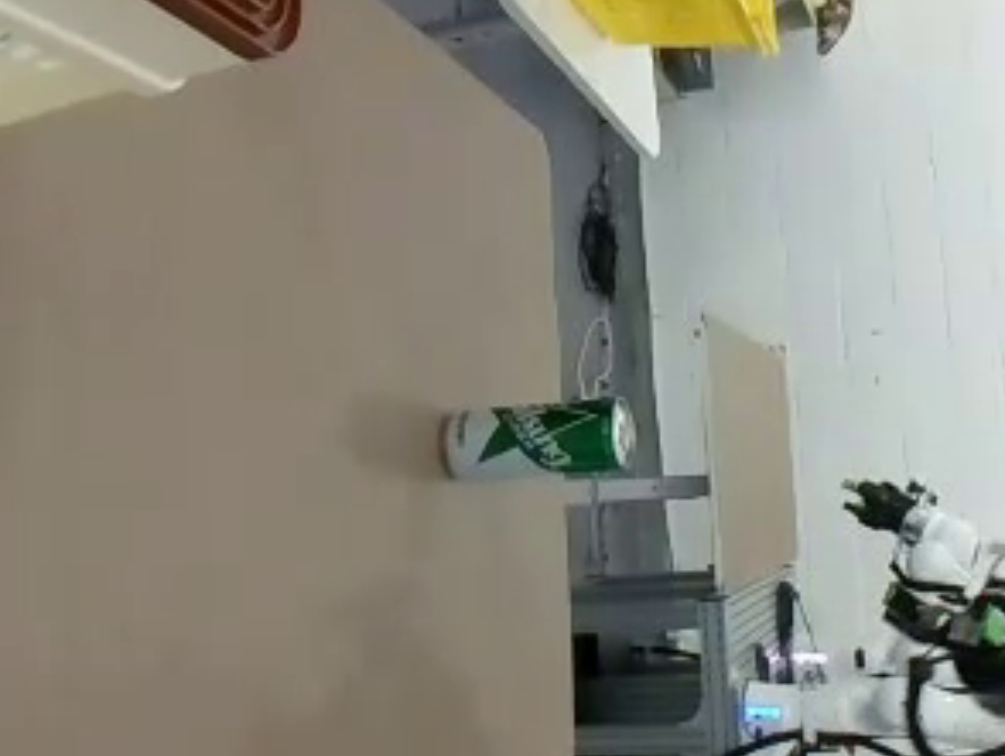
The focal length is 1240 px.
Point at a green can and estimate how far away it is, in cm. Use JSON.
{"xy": [558, 439], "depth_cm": 86.6}
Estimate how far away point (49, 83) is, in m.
0.313
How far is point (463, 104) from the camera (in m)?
0.952
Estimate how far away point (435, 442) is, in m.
0.884
